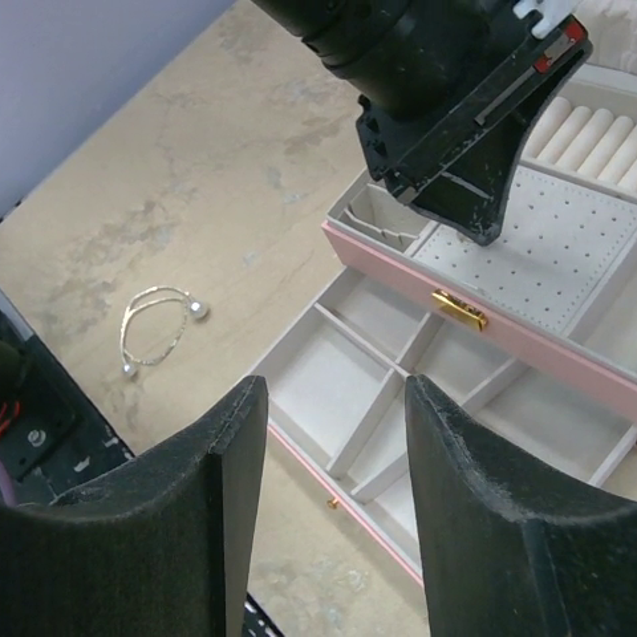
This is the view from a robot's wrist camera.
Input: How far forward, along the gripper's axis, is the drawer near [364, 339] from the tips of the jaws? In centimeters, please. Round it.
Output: 17
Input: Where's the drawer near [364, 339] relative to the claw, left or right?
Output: right
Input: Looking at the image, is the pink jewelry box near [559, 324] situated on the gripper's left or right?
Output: right
